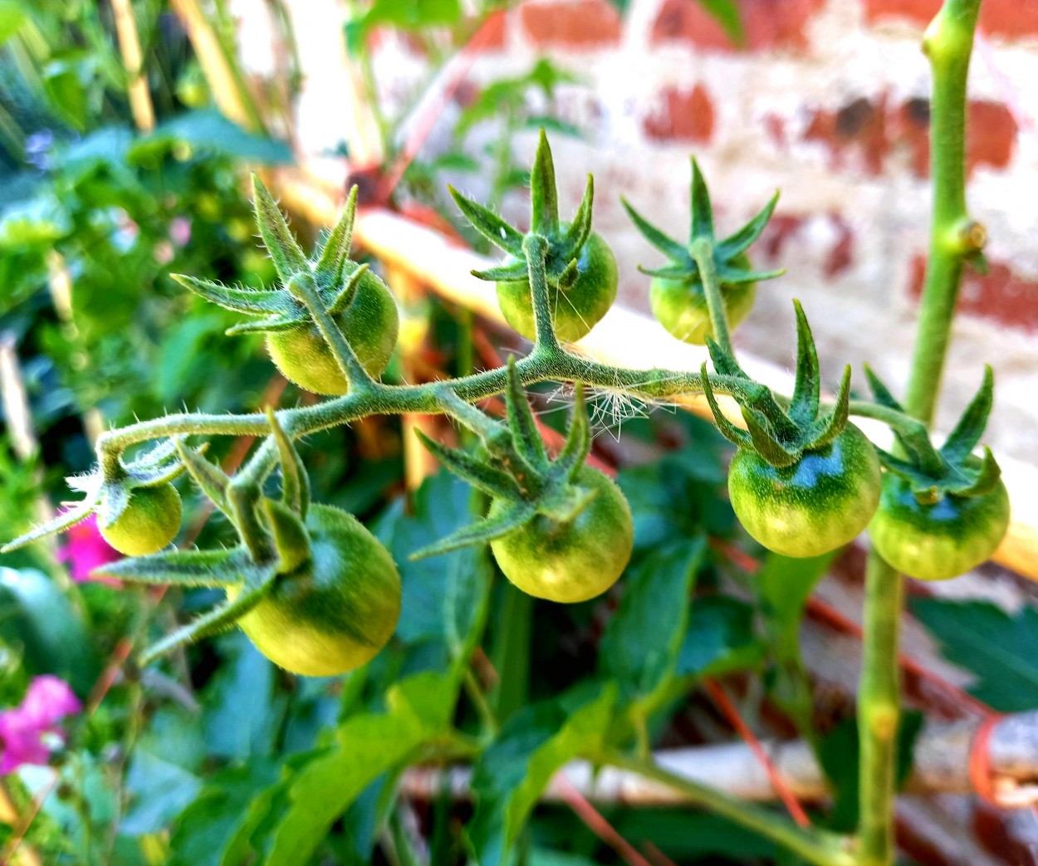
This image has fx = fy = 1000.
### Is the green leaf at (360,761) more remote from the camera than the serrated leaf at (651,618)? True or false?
false

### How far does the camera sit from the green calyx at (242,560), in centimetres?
It's roughly 10.8 centimetres from the lens.

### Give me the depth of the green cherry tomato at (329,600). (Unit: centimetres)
10.9 centimetres, roughly.

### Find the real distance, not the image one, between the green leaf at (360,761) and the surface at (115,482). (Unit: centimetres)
roughly 8.1 centimetres

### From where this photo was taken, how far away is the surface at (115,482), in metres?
It's roughly 0.115 metres from the lens.

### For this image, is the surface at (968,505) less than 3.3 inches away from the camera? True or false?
false

